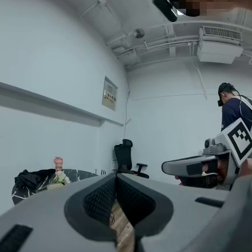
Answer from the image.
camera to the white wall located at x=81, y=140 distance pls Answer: 1.15 meters
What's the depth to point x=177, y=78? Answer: 1.74 meters
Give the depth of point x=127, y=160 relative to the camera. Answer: 1.76 meters
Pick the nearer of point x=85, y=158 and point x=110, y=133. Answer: Point x=85, y=158
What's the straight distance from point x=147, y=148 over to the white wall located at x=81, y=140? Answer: 1.29 meters
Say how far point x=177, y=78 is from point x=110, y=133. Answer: 1.83 meters
